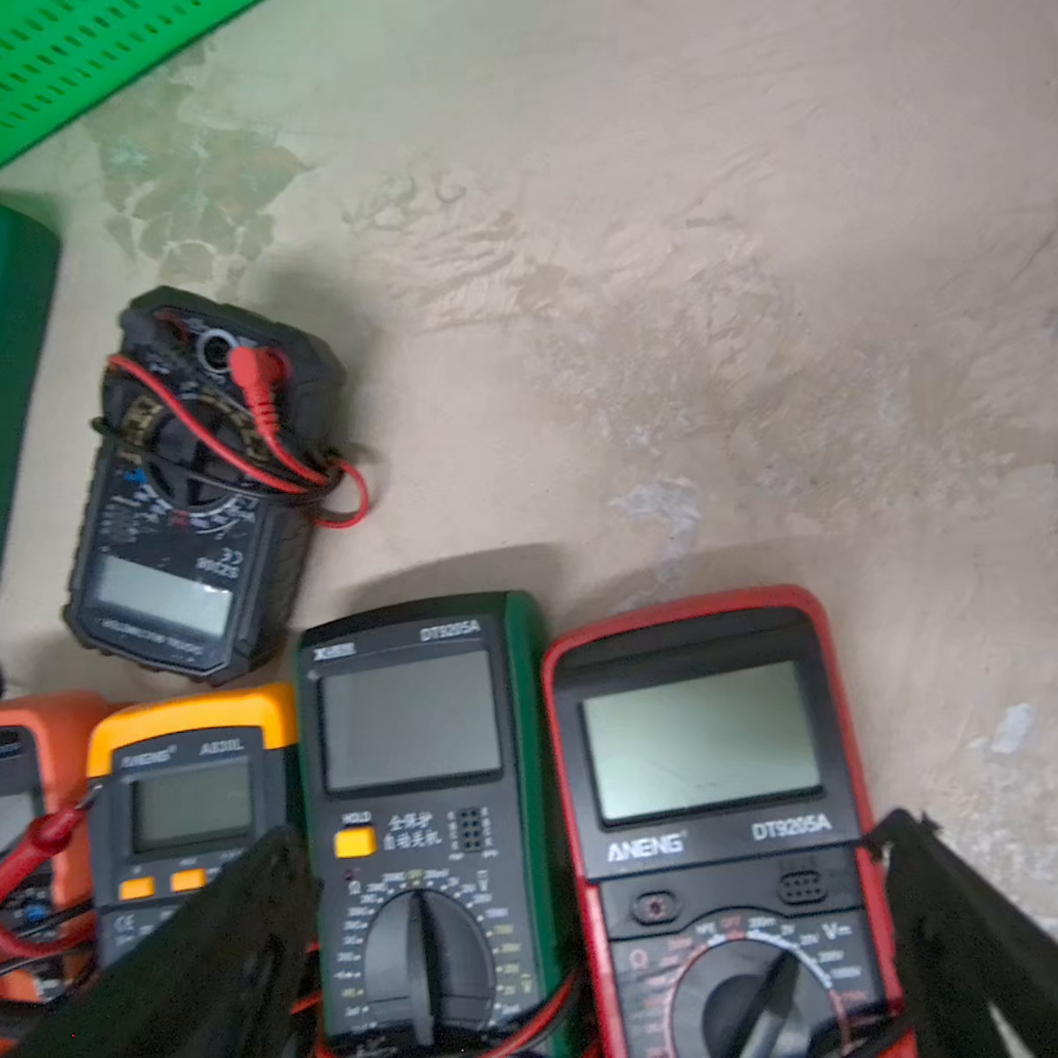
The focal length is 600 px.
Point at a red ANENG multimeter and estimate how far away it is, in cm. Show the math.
Position in the image: (739, 931)
Opposite edges: (573, 858), (869, 809)
Size in the image = sqrt((869 - 573)^2 + (858 - 809)^2) = 300 px
Physical size: about 8.5 cm
Depth = focal length * physical size / size in the image = 600 * 8.5 / 300 = 17.0 cm
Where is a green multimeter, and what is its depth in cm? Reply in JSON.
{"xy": [427, 765], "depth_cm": 18.7}
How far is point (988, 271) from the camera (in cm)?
19.4
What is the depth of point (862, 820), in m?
0.164
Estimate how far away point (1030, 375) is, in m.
0.189
